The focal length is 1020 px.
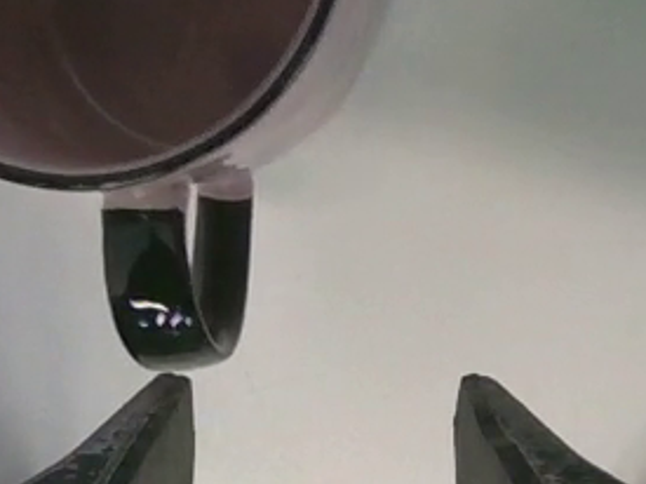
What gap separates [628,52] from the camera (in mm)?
239

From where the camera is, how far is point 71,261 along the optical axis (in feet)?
0.847

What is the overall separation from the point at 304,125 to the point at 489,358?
7.2 centimetres

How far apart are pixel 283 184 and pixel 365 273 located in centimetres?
3.0

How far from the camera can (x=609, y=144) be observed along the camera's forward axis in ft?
0.790

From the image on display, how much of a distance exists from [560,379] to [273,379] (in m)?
0.071

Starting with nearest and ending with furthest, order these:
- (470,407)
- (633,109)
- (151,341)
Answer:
(470,407) → (151,341) → (633,109)

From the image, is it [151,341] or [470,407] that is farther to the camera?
[151,341]

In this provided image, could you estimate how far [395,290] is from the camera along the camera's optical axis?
249 millimetres

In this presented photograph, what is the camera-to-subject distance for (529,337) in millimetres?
245

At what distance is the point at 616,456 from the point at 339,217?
89 mm

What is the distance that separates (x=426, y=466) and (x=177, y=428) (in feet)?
0.441

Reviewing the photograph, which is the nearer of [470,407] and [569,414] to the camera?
[470,407]

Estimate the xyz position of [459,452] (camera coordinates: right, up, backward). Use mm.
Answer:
(19, -30, -143)

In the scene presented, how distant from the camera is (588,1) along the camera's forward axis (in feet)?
0.785

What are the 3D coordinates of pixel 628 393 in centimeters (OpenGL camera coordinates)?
(7.4, -3.7, -24.3)

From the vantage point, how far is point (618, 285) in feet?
0.794

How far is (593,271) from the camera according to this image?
24.3 cm

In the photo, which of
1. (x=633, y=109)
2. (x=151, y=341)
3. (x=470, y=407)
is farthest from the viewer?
(x=633, y=109)

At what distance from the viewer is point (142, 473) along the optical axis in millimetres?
103

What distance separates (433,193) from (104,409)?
0.100 meters

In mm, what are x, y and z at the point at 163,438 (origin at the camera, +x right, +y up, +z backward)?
(-18, -23, -116)
